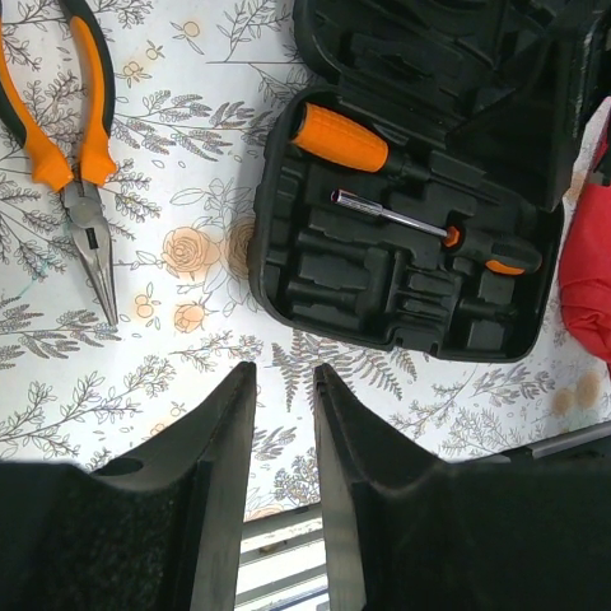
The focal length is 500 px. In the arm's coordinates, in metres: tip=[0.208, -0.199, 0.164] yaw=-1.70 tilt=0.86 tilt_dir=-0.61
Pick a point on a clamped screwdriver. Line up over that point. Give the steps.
Clamped screwdriver: at (504, 253)
Where the gripper would land: (158, 312)
Gap right in the image ~ 0.244 m
Gap up in the image ~ 0.034 m
Image right, in the arm's axes = (cos(yaw), sin(yaw)) = (cos(-1.70), sin(-1.70)) = (-0.129, -0.992)
Image up, in the arm's axes = (-sin(yaw), cos(yaw)) = (0.992, -0.129)
Move = gap right * image right + gap up * image up = 0.244 * (-0.129, -0.992) + 0.034 * (0.992, -0.129) = (0.002, -0.246) m
Target = tip + move = (0.208, -0.199) + (0.002, -0.246) = (0.210, -0.445) m
Length of the move = sqrt(0.002**2 + (-0.246)**2) = 0.246 m
Lined up before moving (within 0.02 m)? 0.246 >= 0.02, so no
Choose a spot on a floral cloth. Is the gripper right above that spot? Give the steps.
Floral cloth: at (15, 368)
Where the gripper would land: (158, 312)
Gap right in the image ~ -0.073 m
Gap up in the image ~ -0.025 m
Image right, in the arm's axes = (cos(yaw), sin(yaw)) = (cos(-1.70), sin(-1.70)) = (-0.129, -0.992)
Image up, in the arm's axes = (-sin(yaw), cos(yaw)) = (0.992, -0.129)
Move = gap right * image right + gap up * image up = -0.073 * (-0.129, -0.992) + (-0.025) * (0.992, -0.129) = (-0.015, 0.076) m
Target = tip + move = (0.208, -0.199) + (-0.015, 0.076) = (0.193, -0.123) m
Length of the move = sqrt((-0.015)**2 + 0.076**2) = 0.077 m
Lined up (within 0.02 m)? 0.077 >= 0.02, so no
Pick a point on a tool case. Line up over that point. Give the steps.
Tool case: at (414, 69)
Where the gripper would land: (158, 312)
Gap right in the image ~ 0.162 m
Gap up in the image ~ 0.152 m
Image right, in the arm's axes = (cos(yaw), sin(yaw)) = (cos(-1.70), sin(-1.70)) = (-0.129, -0.992)
Image up, in the arm's axes = (-sin(yaw), cos(yaw)) = (0.992, -0.129)
Move = gap right * image right + gap up * image up = 0.162 * (-0.129, -0.992) + 0.152 * (0.992, -0.129) = (0.130, -0.180) m
Target = tip + move = (0.208, -0.199) + (0.130, -0.180) = (0.338, -0.379) m
Length of the move = sqrt(0.130**2 + (-0.180)**2) = 0.222 m
Lined up before moving (within 0.02 m)? 0.222 >= 0.02, so no
